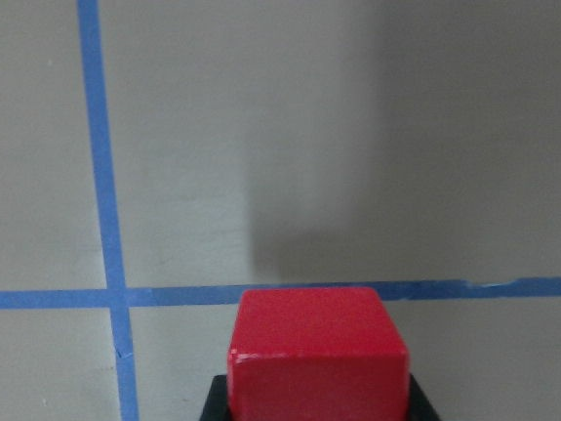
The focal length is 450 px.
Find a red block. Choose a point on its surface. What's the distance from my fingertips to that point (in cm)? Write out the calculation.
Where the fingertips would meet: pixel (310, 398), depth ≈ 16.0 cm
Red block: pixel (317, 357), depth ≈ 12.9 cm
Forward = object depth - fingertip depth = 12.9 - 16.0 = -3.1 cm
Right of the fingertips ≈ -0.1 cm
Down from the fingertips ≈ -2.3 cm
Total distance = √(forward² + right² + down²) = √((-3.1)² + (-0.1)² + (-2.3)²) = 3.9 cm
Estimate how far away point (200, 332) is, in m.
0.234
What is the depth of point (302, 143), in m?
0.211
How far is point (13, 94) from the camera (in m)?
0.215
